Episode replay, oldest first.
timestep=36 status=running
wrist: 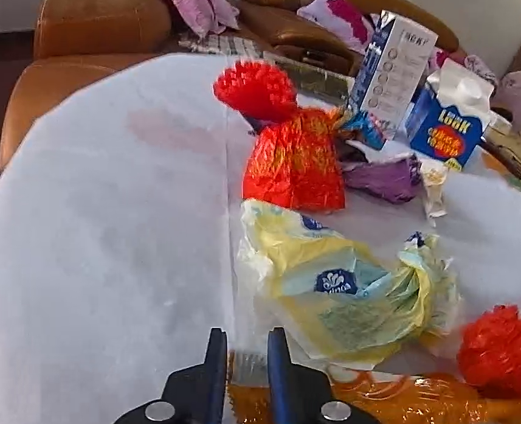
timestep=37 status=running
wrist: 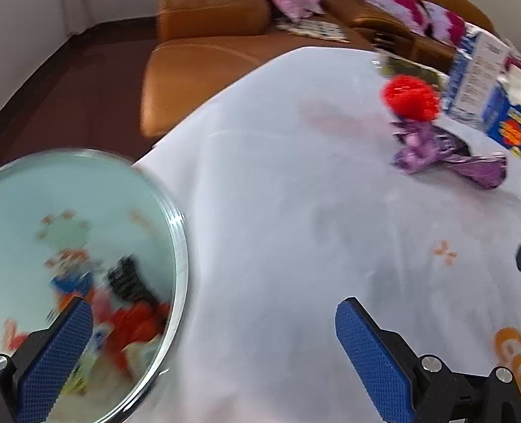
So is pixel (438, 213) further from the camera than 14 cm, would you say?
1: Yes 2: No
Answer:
1: Yes
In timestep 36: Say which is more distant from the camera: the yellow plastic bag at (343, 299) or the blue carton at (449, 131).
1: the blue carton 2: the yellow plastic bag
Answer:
1: the blue carton
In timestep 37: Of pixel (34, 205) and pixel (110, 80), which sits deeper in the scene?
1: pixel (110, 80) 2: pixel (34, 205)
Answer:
1: pixel (110, 80)
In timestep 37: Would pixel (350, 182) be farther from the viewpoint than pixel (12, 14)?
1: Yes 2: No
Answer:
2: No
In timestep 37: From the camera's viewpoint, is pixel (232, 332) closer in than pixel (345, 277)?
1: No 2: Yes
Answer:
2: Yes
